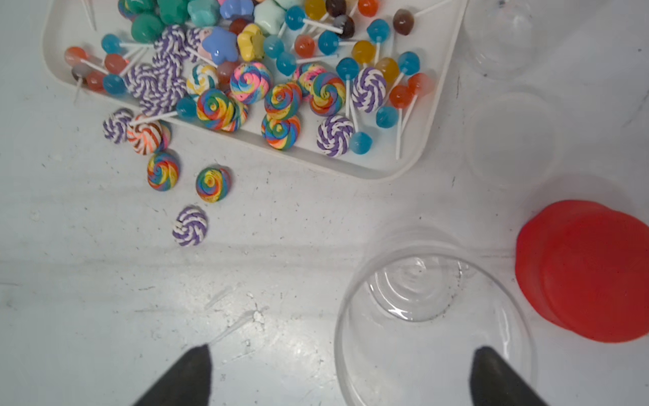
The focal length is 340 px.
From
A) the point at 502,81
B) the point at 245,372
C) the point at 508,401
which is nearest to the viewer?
the point at 508,401

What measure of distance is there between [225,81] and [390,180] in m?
0.134

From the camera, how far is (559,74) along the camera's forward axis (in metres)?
0.200

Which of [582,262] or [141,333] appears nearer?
[582,262]

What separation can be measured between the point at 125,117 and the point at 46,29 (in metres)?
0.095

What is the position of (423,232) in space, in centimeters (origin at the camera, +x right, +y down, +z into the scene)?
(6.5, 1.7, 22.2)

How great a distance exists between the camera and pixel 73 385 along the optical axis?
0.282 meters

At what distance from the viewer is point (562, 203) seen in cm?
20.0

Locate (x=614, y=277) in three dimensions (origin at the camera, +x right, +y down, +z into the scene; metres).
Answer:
(0.151, 0.035, 0.173)

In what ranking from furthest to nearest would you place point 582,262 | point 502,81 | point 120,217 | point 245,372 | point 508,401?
point 120,217
point 245,372
point 502,81
point 582,262
point 508,401

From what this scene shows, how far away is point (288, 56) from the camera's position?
227 mm

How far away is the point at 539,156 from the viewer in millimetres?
205

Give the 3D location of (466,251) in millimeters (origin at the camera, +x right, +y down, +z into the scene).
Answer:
(91, 28, 217)

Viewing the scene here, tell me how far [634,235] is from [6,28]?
0.477 metres

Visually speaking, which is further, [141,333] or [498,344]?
[141,333]

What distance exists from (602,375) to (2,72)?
1.615ft

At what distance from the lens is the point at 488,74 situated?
21.0 centimetres

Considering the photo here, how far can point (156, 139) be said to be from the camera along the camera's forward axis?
252mm

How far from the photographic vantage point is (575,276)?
177 millimetres

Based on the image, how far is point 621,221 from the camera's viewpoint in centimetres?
17.2

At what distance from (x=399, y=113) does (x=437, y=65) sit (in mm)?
39

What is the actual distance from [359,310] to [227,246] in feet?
0.337

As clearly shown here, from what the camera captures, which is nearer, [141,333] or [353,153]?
[353,153]
